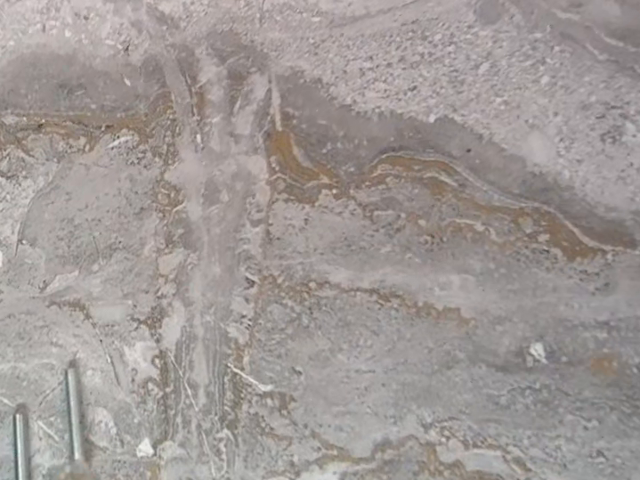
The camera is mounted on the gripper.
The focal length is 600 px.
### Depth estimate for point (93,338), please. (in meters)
0.218

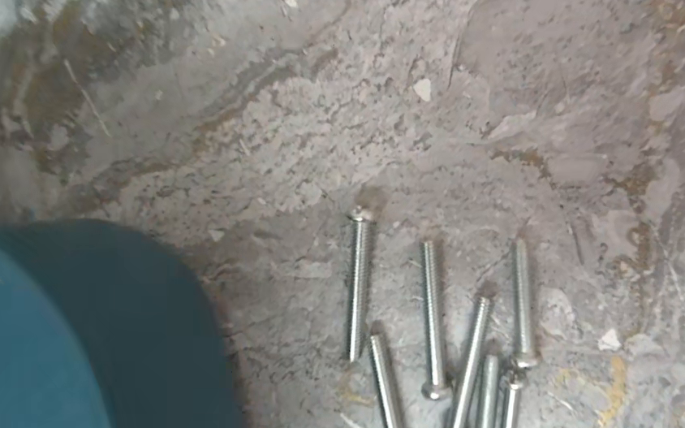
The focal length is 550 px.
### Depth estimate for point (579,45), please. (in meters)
0.142

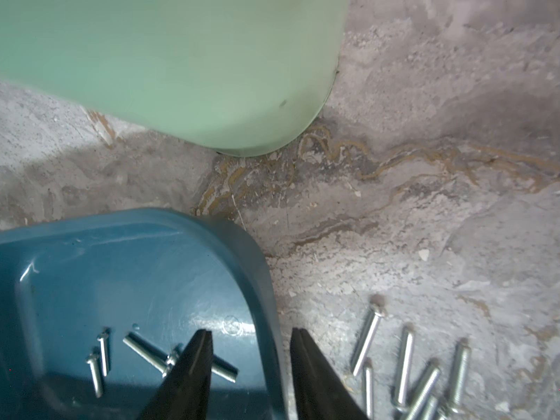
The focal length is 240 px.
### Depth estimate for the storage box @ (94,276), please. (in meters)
0.167

